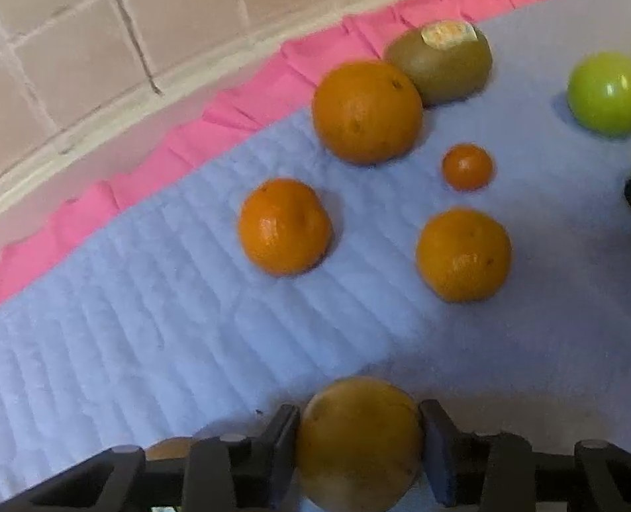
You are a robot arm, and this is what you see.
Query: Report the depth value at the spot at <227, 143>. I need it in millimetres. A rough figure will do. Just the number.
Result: 292
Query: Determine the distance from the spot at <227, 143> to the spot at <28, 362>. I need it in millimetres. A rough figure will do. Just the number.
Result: 169
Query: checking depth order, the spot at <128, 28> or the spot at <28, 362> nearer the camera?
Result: spot at <28, 362>
